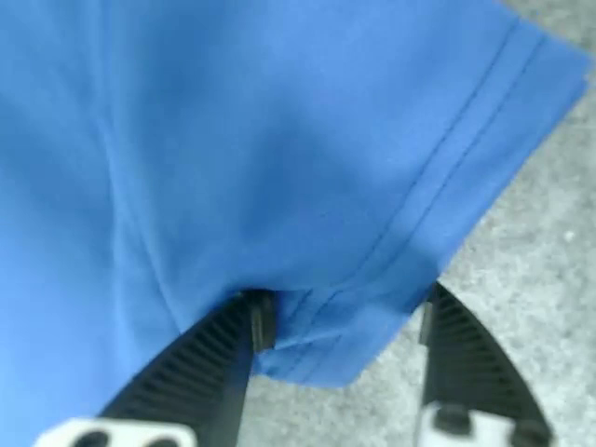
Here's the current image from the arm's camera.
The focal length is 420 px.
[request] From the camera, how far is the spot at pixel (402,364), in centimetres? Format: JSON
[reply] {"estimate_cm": 13.3}
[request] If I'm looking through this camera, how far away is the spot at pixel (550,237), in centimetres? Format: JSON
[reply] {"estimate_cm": 11.6}
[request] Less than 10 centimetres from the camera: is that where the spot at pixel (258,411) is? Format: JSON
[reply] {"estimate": false}
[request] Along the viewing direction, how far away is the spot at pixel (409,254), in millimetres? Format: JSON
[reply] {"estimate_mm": 112}
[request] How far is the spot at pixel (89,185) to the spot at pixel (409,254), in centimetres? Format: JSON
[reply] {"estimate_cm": 8.7}
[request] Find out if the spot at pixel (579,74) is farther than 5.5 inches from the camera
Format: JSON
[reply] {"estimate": false}
